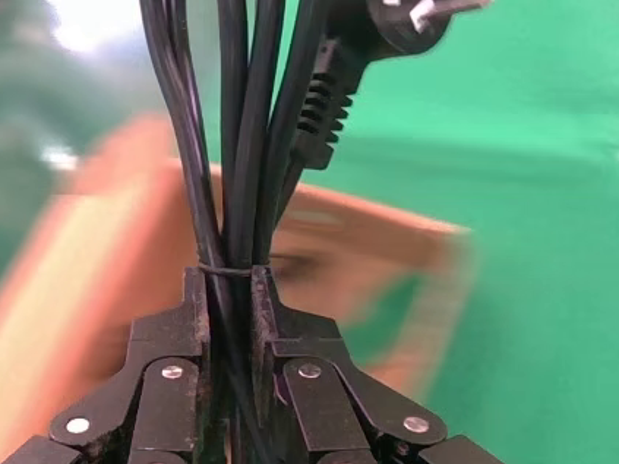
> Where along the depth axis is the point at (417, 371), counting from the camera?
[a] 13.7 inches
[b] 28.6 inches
a
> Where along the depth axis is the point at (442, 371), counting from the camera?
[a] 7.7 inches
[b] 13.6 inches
b
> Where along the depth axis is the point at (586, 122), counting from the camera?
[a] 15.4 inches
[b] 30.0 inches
a
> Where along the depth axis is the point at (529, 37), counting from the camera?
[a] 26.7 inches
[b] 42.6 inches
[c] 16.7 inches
c
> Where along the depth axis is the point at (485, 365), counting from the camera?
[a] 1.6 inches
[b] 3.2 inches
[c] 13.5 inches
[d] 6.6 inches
c
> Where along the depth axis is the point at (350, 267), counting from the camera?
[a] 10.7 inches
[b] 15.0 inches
b
